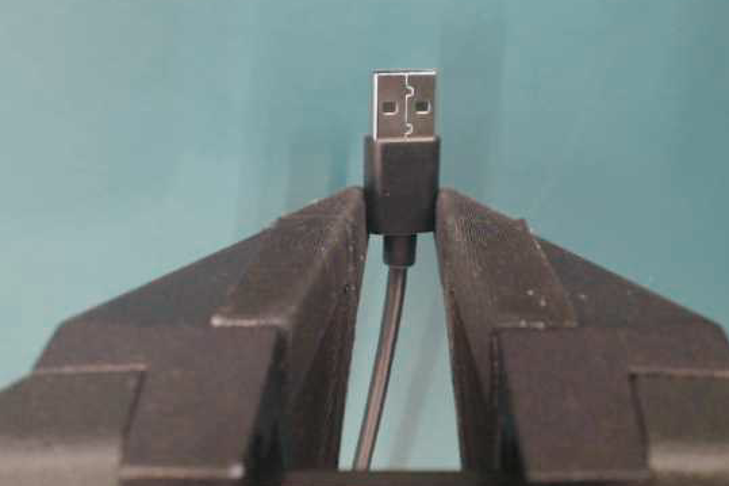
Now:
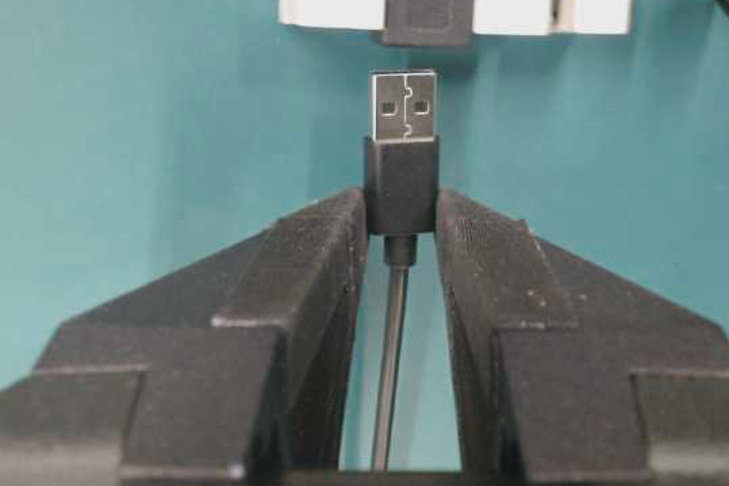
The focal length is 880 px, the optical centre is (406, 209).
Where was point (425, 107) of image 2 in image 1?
moved
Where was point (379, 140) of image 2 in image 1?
moved
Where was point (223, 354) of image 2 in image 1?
on the gripper
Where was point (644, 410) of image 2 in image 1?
on the gripper
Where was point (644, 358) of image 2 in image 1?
on the gripper
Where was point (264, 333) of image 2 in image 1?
on the gripper
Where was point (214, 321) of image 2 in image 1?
on the gripper
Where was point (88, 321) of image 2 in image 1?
on the gripper
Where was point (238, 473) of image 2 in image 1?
on the gripper
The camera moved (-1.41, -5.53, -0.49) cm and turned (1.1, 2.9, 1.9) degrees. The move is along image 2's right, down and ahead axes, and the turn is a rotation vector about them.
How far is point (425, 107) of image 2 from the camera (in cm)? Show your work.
In image 1: it moved, so can't triangulate
Depth ≈ 16.5 cm
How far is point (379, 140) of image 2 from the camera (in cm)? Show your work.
In image 1: it moved, so can't triangulate
Depth ≈ 16.4 cm
